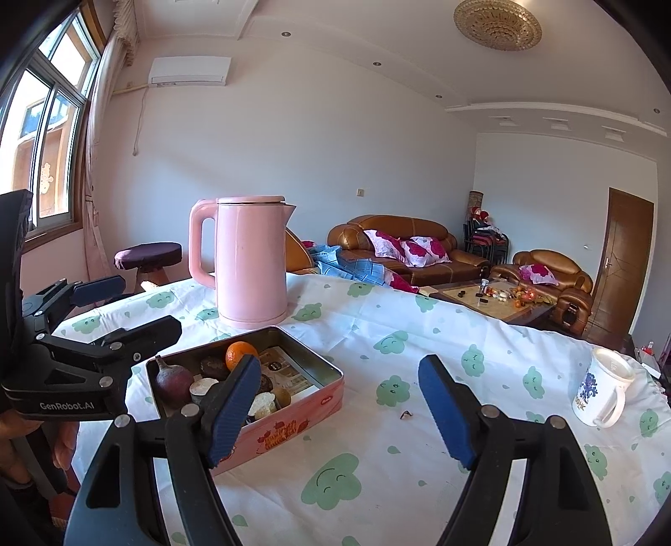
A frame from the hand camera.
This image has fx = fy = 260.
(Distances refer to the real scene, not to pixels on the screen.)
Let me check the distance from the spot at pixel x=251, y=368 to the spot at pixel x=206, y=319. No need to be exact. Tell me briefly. They're about 396 millimeters apart.
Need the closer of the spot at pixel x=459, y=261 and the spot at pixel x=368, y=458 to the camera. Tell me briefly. The spot at pixel x=368, y=458 is closest.
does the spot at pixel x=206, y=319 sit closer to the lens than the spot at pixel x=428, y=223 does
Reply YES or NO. YES
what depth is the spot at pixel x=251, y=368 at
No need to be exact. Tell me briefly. 105 millimeters from the camera.
